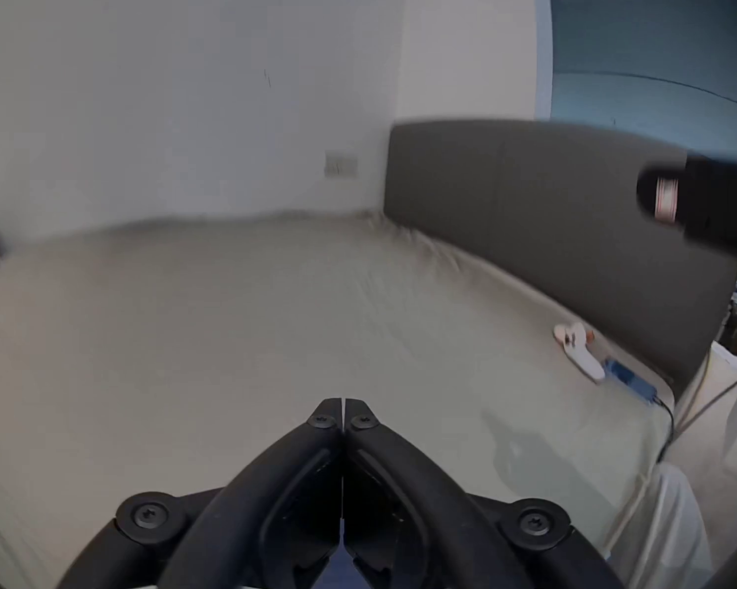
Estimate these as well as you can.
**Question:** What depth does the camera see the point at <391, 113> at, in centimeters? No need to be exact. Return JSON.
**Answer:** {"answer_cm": 127}

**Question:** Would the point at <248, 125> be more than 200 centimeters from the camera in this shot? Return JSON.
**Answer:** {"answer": false}

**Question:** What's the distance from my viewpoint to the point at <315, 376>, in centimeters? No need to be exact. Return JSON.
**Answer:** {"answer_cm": 41}

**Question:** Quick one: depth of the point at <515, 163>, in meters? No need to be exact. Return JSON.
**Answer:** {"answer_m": 0.72}

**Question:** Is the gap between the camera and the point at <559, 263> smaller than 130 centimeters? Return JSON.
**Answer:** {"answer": true}

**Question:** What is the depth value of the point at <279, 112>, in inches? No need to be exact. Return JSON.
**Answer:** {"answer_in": 41}

